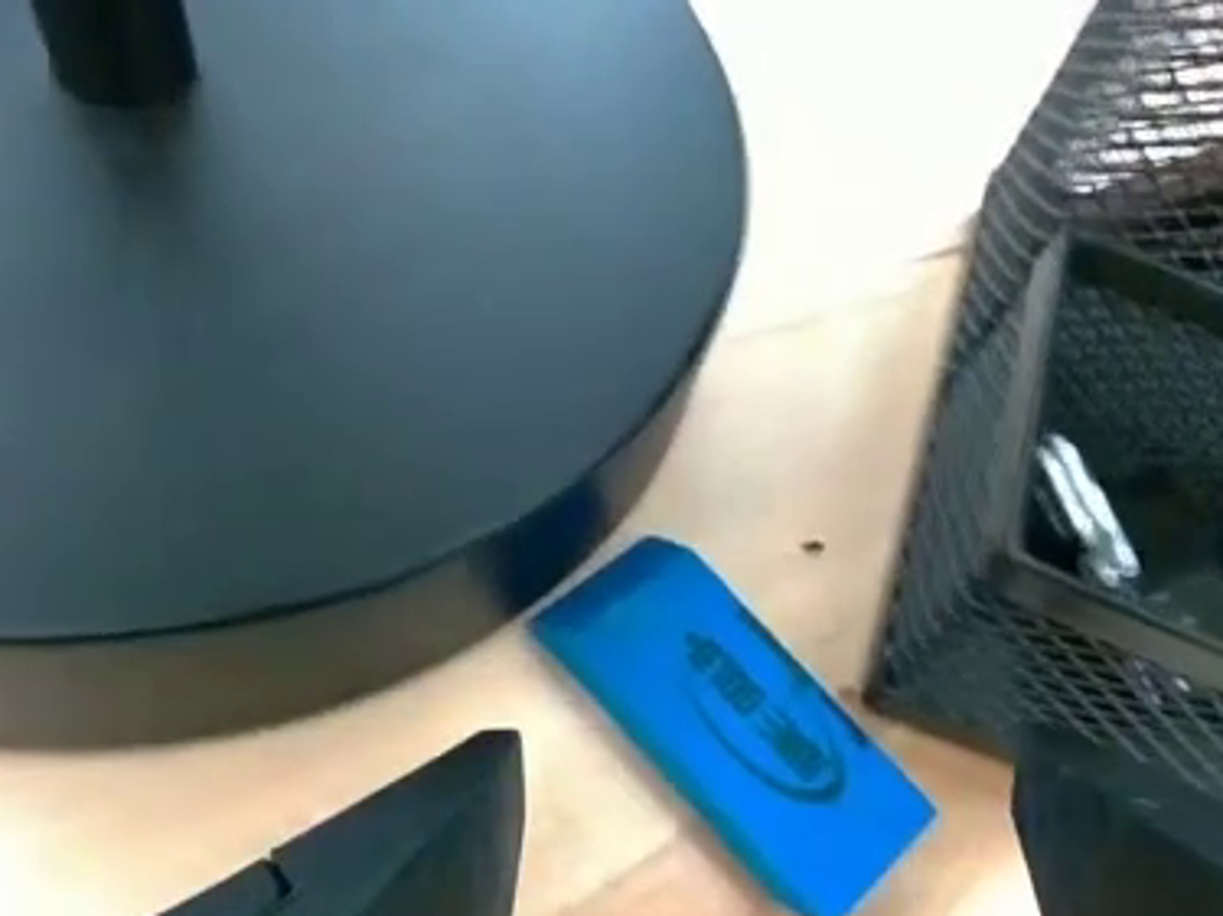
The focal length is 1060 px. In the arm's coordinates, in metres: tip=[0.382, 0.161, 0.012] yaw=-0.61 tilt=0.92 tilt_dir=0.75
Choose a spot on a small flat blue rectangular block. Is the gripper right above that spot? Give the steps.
Small flat blue rectangular block: at (732, 722)
Going straight down, the gripper lands at: (757, 805)
Error right in the image ≈ -0.003 m
Error up in the image ≈ 0.009 m
Image right, in the arm's axes = (cos(yaw), sin(yaw)) = (cos(-0.61), sin(-0.61)) = (0.820, -0.573)
Image up, in the arm's axes = (-sin(yaw), cos(yaw)) = (0.573, 0.820)
Move = error right × image right + error up × image up = -0.003 × (0.820, -0.573) + 0.009 × (0.573, 0.820) = (0.003, 0.009) m
Goal = tip + move = (0.382, 0.161) + (0.003, 0.009) = (0.385, 0.170) m
Length of the move = √(0.003² + 0.009²) = 0.009 m
Lined up (within 0.02 m)? 0.009 < 0.02, so yes
